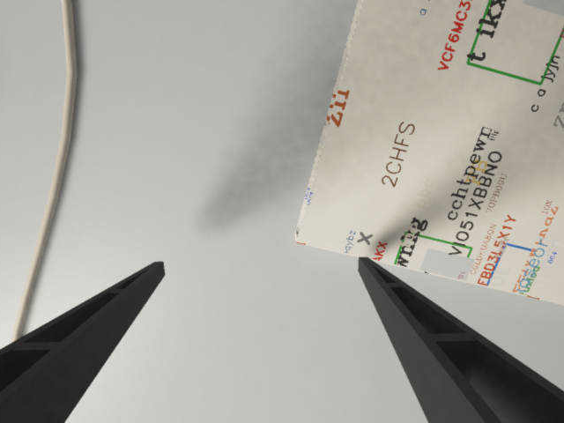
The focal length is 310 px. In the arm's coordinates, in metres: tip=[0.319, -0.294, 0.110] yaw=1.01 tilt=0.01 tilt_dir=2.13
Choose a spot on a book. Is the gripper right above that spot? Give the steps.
Book: at (497, 148)
Spot straight below the gripper: (263, 250)
Gap right in the picture ≈ 0.098 m
Gap up in the picture ≈ 0.047 m
Picture right, in the arm's axes = (cos(yaw), sin(yaw)) = (cos(1.01), sin(1.01)) = (0.532, 0.847)
Picture up, in the arm's axes = (-sin(yaw), cos(yaw)) = (-0.847, 0.532)
Move = gap right × picture right + gap up × picture up = 0.098 × (0.532, 0.847) + 0.047 × (-0.847, 0.532) = (0.012, 0.108) m
Target = tip + move = (0.319, -0.294) + (0.012, 0.108) = (0.331, -0.186) m
Distance to move = √(0.012² + 0.108²) = 0.109 m
Lined up (within 0.02 m)? 0.109 ≥ 0.02, so no
